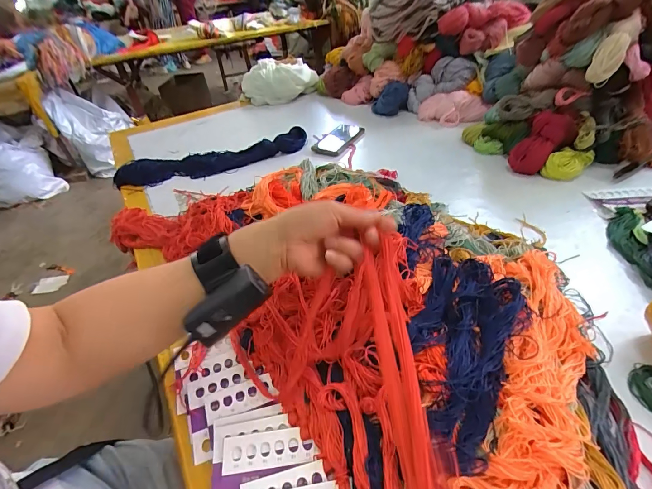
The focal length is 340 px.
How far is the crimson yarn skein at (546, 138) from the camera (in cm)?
66.3
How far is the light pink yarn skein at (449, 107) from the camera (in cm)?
86.7
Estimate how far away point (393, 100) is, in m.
0.903
